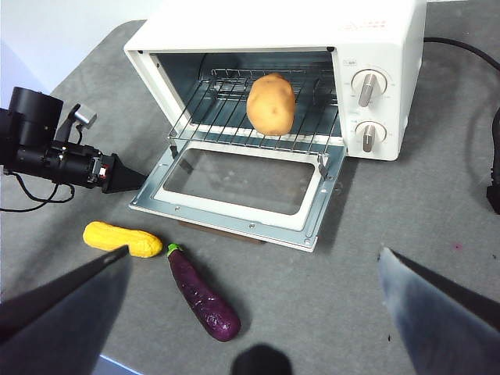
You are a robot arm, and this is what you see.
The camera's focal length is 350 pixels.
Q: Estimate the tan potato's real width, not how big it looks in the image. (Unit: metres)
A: Around 0.061m across.
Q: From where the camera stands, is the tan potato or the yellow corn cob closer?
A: The tan potato.
